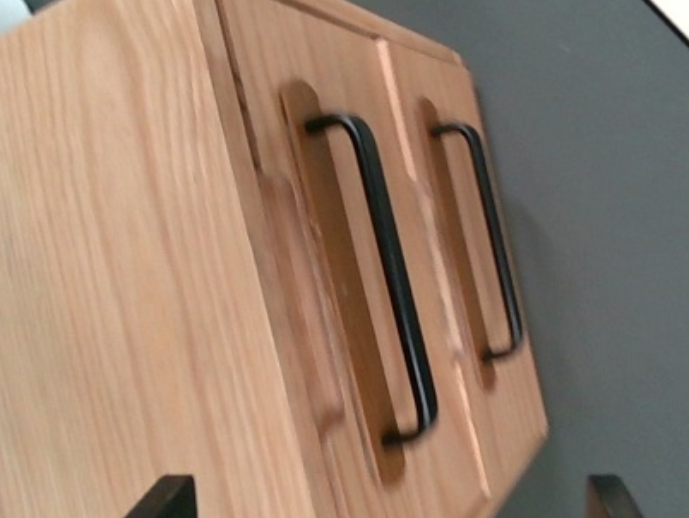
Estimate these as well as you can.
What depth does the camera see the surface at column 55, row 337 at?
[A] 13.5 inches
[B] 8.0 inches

[A]

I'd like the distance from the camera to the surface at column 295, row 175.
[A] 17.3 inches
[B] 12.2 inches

[B]

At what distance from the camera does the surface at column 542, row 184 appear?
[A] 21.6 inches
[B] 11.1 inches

[A]

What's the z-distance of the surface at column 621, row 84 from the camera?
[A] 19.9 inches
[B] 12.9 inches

[A]

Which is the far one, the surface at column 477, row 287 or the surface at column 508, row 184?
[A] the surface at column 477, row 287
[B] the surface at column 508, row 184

[B]

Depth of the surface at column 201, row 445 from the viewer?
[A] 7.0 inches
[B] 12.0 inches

[B]

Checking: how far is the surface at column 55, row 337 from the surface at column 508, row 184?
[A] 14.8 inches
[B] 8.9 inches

[A]

